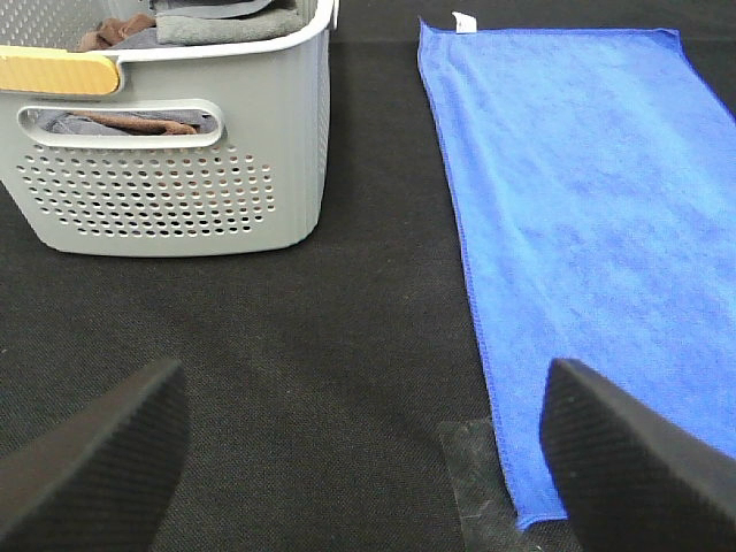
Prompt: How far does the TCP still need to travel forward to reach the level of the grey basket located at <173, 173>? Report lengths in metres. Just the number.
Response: 0.28

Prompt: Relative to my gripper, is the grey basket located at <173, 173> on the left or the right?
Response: left

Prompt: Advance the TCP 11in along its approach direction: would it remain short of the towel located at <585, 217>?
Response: yes

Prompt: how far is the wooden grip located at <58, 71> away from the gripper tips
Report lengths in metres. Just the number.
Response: 0.29

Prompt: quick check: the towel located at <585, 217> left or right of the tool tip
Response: right

